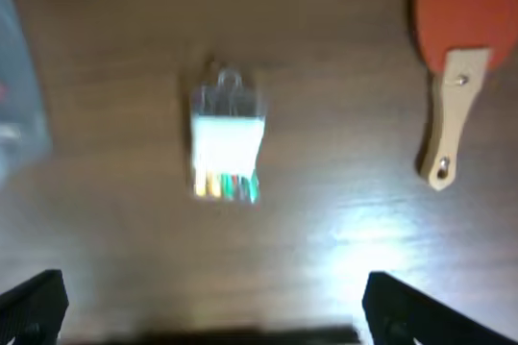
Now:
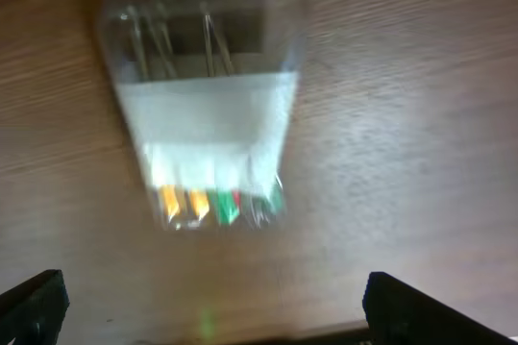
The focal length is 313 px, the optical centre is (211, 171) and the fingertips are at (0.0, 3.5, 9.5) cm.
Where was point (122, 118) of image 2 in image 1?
[189, 129]
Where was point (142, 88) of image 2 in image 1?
[201, 118]
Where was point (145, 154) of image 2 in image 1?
[196, 149]
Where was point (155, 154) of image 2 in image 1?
[200, 149]
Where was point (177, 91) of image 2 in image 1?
[215, 121]
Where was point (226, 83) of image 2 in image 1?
[234, 120]
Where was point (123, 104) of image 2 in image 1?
[191, 123]
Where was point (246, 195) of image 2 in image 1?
[238, 177]
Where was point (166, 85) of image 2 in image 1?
[211, 118]
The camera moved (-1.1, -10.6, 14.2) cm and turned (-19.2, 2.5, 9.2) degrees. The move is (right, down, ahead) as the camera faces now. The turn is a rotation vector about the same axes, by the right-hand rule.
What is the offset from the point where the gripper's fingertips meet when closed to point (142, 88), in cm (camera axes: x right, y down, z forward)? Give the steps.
In image 1: (201, 118)
Lens distortion: small
With the camera's turn undone = (201, 118) rotated by (19.2, -2.5, -9.2) degrees = (167, 3)
Disparity in y = 3 − 88 = -85 px
Pixels from centre = 3 − 171 = -168 px
Depth = (focal length × move down − pixels from centre × move ahead) ÷ disparity = (313 × (-10.6) − (-168) × 14.2) ÷ (-85) = (-3317.8 − (-2385.6)) ÷ (-85) = -932.2 ÷ (-85) = 11.0 cm
Right of the camera = (x − centre x) × depth ÷ focal length = (142 − 211) × 11.0 ÷ 313 = -2.4 cm
Down from the camera = (y − centre y) × depth ÷ focal length = (88 − 171) × 11.0 ÷ 313 = -2.9 cm
Offset = (right, down, depth) − fingertips = (-2.4, -2.9, 11.0) − (0.0, 3.5, 9.5) = (-2.4, -6.4, 1.5) cm
Would closing now pinch that exact spot? no
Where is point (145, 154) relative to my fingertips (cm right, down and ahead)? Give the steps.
In image 1: (196, 149)
Lens distortion: small
With the camera's turn undone = (196, 149) rotated by (19.2, -2.5, -9.2) degrees = (168, 41)
Disparity in y = 41 − 154 = -113 px
Pixels from centre = 41 − 171 = -130 px
Depth = (focal length × move down − pixels from centre × move ahead) ÷ disparity = (313 × (-10.6) − (-130) × 14.2) ÷ (-113) = (-3317.8 − (-1846)) ÷ (-113) = -1471.8 ÷ (-113) = 13.0 cm
Right of the camera = (x − centre x) × depth ÷ focal length = (145 − 211) × 13.0 ÷ 313 = -2.7 cm
Down from the camera = (y − centre y) × depth ÷ focal length = (154 − 171) × 13.0 ÷ 313 = -0.7 cm
Offset = (right, down, depth) − fingertips = (-2.7, -0.7, 13.0) − (0.0, 3.5, 9.5) = (-2.7, -4.2, 3.5) cm
Would closing now pinch that exact spot? no
